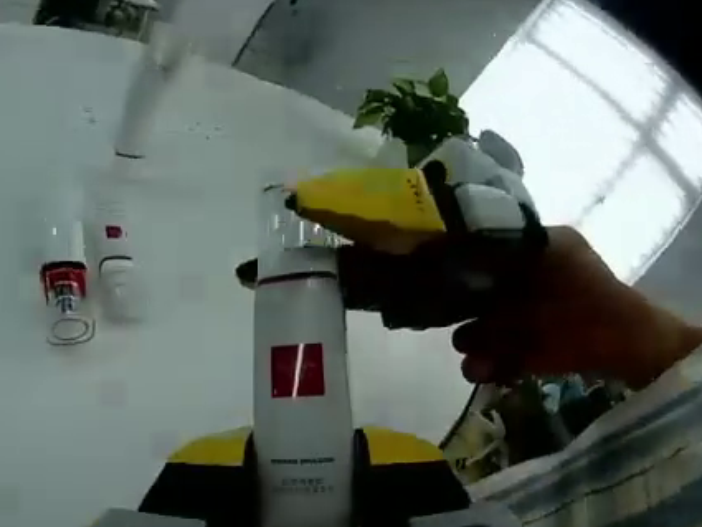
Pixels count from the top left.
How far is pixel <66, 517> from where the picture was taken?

About 0.107m from the camera.

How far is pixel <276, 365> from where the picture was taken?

About 0.096m from the camera.

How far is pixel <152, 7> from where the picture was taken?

About 1.480m from the camera.

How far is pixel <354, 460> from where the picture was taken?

About 0.090m from the camera.

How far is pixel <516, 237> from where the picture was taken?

About 0.137m from the camera.

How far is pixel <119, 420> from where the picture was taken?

About 0.176m from the camera.

